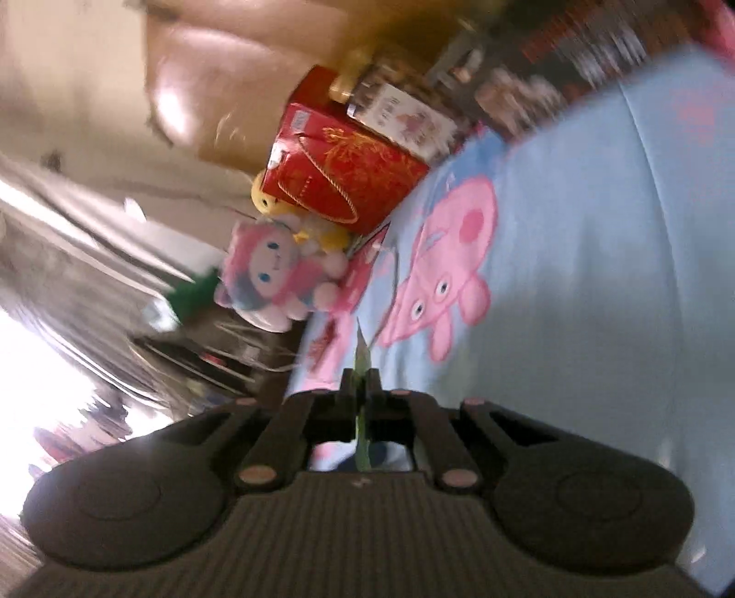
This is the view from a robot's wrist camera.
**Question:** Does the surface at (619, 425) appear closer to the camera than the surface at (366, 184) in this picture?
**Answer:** yes

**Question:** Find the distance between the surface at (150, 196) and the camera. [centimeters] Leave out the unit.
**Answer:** 74.9

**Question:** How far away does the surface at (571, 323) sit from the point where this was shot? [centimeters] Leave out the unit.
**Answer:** 11.8

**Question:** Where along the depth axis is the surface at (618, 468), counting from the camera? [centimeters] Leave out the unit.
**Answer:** 4.7

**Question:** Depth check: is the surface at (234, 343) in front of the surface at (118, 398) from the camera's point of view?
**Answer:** yes

